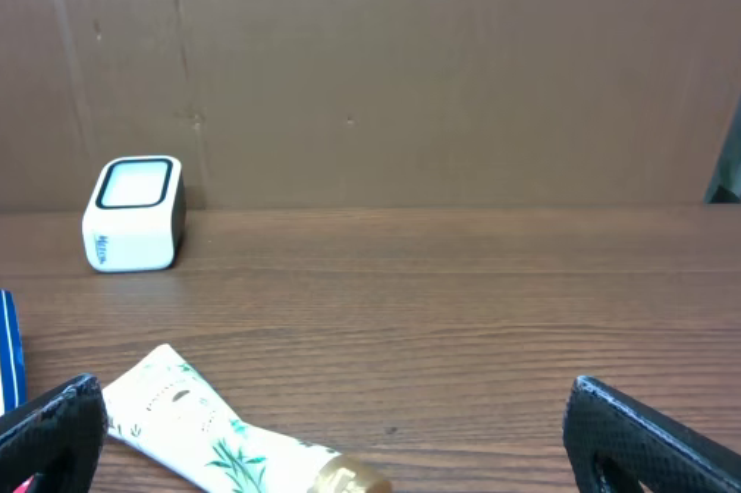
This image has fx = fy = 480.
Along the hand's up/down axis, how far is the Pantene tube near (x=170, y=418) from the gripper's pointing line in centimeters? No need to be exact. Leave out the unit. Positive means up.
-15
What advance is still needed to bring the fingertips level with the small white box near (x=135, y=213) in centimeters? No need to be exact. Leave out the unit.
37
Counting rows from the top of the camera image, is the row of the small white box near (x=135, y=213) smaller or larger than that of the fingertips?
smaller
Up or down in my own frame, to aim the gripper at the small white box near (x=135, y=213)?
down
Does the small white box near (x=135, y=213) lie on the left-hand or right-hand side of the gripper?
left
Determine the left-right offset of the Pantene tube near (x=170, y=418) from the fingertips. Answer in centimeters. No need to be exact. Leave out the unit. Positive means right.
-10
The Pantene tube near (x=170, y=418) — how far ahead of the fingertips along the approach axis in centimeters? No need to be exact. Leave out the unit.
14
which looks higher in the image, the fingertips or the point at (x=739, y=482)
the fingertips
